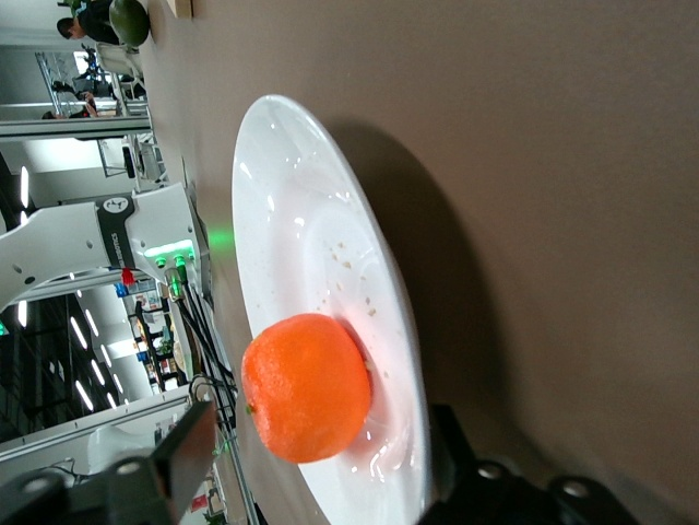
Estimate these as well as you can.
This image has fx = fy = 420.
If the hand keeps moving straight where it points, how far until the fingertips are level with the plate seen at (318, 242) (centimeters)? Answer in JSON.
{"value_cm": 7.5}

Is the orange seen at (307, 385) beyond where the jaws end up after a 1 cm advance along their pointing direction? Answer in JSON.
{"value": true}

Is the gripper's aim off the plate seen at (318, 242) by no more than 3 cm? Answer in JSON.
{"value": false}

